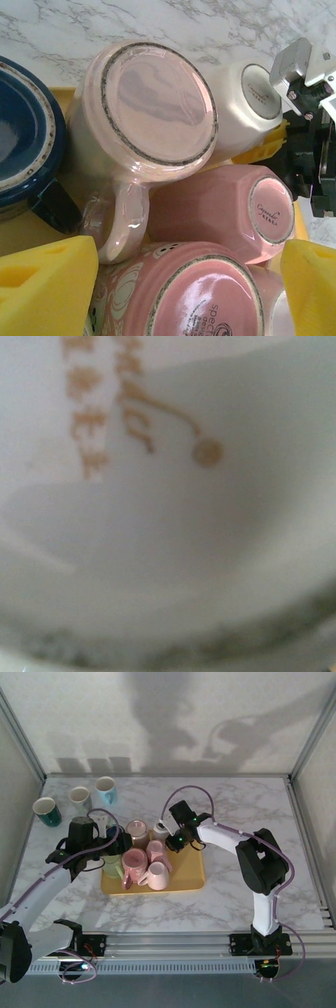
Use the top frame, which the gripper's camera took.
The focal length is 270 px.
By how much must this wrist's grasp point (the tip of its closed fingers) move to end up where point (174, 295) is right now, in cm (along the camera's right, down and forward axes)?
(-0.5, 3.1, 3.4)

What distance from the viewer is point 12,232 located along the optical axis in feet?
0.668

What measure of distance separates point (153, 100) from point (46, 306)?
4.34 inches

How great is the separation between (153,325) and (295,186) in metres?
0.173

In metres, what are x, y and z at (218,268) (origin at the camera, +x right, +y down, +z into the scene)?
(0.027, 0.053, 0.143)

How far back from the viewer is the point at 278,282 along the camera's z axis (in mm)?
192

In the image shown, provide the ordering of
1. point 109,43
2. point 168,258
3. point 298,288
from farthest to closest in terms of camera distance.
1. point 109,43
2. point 168,258
3. point 298,288

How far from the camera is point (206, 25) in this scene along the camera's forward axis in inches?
14.36

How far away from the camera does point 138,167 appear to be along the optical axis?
141 millimetres

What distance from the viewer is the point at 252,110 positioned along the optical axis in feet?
0.641

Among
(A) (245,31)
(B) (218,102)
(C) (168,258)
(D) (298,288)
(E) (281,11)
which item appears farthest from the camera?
(E) (281,11)

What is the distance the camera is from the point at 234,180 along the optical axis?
0.599 ft

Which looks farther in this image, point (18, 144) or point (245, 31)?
point (245, 31)

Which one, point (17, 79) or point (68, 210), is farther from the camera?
point (68, 210)

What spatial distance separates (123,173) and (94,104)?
37mm

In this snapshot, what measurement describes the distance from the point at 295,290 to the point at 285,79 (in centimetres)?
13.8

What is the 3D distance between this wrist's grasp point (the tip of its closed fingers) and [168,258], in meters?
0.045

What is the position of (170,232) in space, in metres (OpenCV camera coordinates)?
(0.002, 0.050, 0.217)

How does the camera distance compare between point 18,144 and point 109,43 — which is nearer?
point 18,144

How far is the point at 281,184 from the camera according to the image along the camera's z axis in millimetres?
192

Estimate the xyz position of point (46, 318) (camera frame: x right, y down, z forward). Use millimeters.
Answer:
(-29, 36, 67)

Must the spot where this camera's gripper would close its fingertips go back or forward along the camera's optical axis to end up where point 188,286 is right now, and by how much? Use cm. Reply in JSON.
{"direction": "forward", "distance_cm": 3.8}

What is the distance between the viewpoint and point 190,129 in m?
0.157

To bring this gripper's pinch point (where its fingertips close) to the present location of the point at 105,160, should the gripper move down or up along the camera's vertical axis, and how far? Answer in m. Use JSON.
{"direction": "up", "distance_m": 0.033}

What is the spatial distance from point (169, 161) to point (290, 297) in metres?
0.084

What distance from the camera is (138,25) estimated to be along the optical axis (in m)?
0.307

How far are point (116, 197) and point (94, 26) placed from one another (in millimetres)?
207
